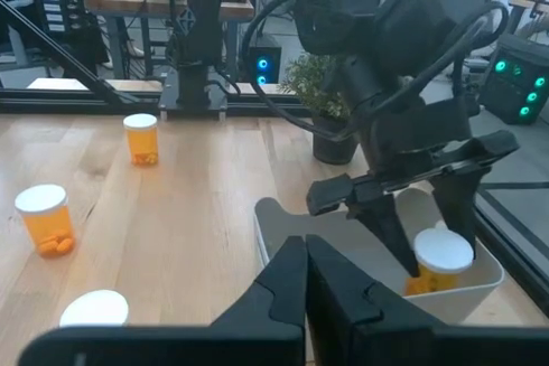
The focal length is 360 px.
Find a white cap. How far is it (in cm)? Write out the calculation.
Location: (443, 250)
Endpoints: (415, 251), (473, 251)
Size in the image = 473 - 415 = 58 px
Real size ≈ 5.0 cm
Depth = focal length * real size / size in the image = 360 * 5.0 / 58 = 31.0 cm
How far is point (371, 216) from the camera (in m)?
0.316
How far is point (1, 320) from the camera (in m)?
0.313
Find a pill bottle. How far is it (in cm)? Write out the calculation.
Location: (39, 202)
Endpoints: (38, 185), (51, 256)
Size in the image = sqrt((51 - 38)^2 + (256 - 185)^2) = 72 px
Real size ≈ 7.5 cm
Depth = focal length * real size / size in the image = 360 * 7.5 / 72 = 37.5 cm
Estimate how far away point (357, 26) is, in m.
0.315
